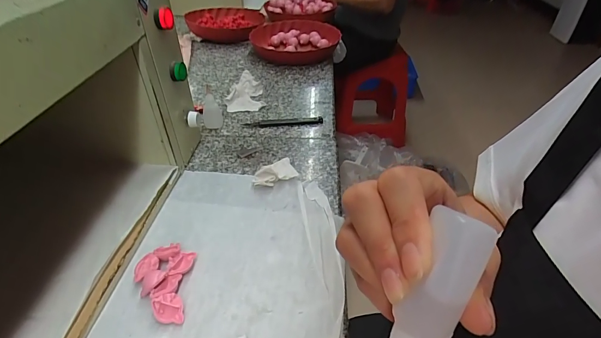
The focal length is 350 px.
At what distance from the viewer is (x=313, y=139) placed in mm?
643

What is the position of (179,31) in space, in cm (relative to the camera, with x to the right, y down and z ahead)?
(-38.6, -43.8, 110.6)

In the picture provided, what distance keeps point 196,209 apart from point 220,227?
0.054 m

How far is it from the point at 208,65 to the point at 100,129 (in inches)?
19.71

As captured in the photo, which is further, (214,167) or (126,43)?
(214,167)

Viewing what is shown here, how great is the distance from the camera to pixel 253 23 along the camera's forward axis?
1052 millimetres

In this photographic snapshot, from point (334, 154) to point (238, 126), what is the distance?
209 millimetres

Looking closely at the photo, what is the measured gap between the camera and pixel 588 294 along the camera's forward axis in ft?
0.592

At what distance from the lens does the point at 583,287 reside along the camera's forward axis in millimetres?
183

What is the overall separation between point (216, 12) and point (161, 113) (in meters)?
0.719

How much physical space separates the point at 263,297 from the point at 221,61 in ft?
2.355

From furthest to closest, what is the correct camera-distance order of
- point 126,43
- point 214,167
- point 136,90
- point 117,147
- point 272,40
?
point 272,40 > point 214,167 > point 117,147 > point 136,90 > point 126,43

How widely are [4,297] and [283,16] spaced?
93.6 cm

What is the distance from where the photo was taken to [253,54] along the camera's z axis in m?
0.973

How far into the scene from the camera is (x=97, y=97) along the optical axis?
45.7 centimetres

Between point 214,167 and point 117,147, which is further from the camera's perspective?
point 214,167

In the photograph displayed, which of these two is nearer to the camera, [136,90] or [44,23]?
[44,23]

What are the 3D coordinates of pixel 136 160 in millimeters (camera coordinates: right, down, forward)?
(-251, -13, 534)

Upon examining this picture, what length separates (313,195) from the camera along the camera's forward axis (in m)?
0.516

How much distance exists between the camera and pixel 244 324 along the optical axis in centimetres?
36.1

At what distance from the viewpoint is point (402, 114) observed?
1959 mm

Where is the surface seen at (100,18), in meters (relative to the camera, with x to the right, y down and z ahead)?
(-0.200, -0.151, 0.348)

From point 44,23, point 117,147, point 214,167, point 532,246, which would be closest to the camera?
point 532,246
